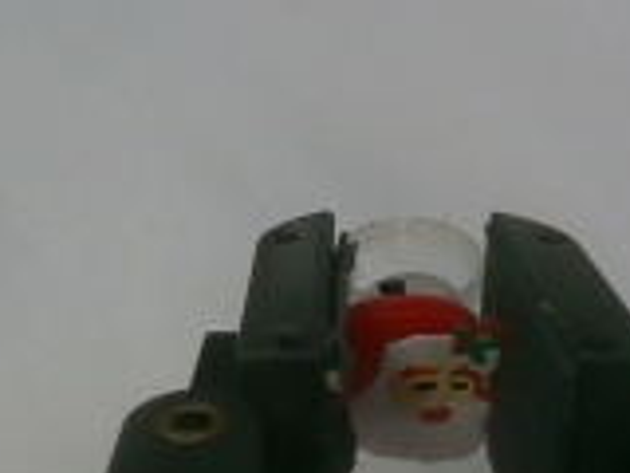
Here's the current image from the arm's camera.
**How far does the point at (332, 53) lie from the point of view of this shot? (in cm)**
27.0

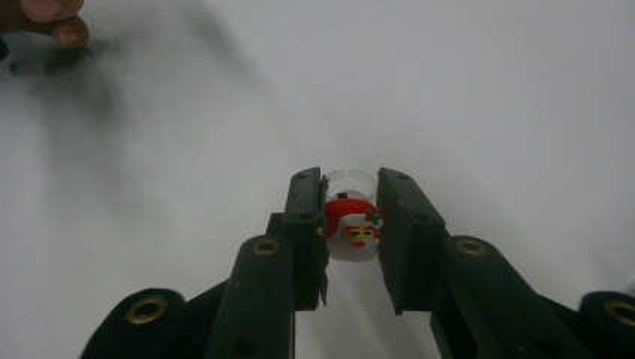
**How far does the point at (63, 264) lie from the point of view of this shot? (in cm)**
15.3

